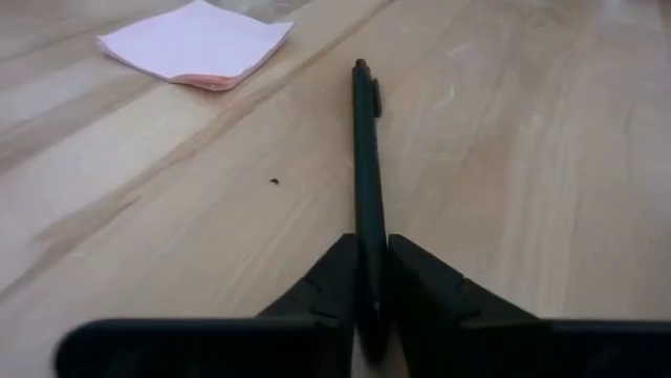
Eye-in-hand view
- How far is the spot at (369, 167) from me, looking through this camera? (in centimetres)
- Estimated at 11.1 cm.
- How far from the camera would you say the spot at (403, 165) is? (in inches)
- Around 4.6 in.
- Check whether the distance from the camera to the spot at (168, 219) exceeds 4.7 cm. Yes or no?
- yes
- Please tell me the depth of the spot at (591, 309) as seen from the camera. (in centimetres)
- About 9.2 cm from the camera.
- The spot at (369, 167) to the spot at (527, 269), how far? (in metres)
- My estimate is 0.056 m.
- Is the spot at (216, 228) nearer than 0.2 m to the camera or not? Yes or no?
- yes
